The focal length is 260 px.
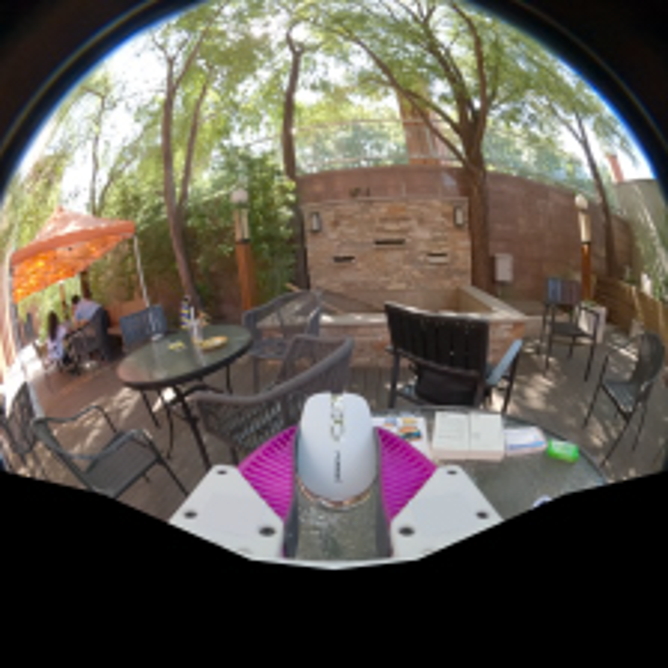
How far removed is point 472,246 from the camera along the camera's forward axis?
3.473 metres

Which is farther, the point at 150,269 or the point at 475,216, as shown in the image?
the point at 150,269

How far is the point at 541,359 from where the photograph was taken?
2.063 meters

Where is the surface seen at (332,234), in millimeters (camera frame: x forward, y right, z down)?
(3840, -30, -1531)

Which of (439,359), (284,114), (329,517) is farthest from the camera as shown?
(284,114)

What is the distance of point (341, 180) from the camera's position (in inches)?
143.17

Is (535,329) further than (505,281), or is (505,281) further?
(505,281)

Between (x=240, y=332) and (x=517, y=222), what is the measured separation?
4567 mm

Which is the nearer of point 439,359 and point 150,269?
point 439,359

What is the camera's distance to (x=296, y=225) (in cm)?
371.0

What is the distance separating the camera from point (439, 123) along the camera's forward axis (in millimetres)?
2970

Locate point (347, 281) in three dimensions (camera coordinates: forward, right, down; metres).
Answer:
(4.046, 0.204, -0.806)

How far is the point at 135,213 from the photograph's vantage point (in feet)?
10.657

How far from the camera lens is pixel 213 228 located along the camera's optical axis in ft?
11.640

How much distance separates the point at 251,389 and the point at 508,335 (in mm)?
2422

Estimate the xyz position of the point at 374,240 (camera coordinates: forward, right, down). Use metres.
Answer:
(3.764, 0.604, -1.414)

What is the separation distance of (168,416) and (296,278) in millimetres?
3037

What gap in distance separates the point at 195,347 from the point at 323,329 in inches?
52.72

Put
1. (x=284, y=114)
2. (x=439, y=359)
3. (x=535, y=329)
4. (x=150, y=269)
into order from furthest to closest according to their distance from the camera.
(x=150, y=269) → (x=284, y=114) → (x=535, y=329) → (x=439, y=359)

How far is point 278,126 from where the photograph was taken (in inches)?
129.44

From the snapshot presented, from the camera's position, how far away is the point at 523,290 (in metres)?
3.686

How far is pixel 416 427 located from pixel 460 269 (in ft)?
12.503

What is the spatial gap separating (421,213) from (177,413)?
12.767ft
